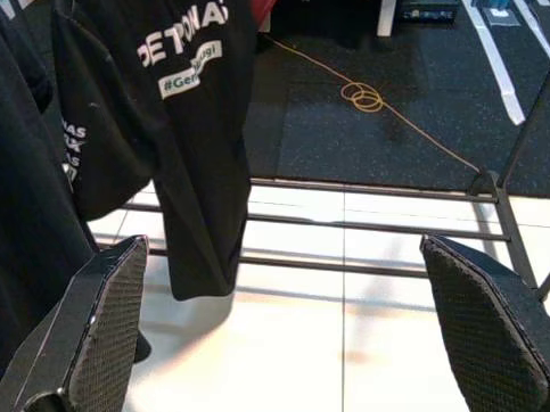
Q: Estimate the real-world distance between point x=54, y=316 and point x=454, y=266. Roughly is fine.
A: 8 centimeters
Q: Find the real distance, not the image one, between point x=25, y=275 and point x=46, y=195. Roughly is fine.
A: 10 centimeters
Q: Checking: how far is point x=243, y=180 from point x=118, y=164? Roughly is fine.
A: 35 centimeters
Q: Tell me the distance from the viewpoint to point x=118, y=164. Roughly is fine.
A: 47 centimeters
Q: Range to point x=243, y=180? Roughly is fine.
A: 81 centimeters
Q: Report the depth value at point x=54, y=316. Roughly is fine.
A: 8 centimeters
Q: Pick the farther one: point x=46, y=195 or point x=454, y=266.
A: point x=46, y=195
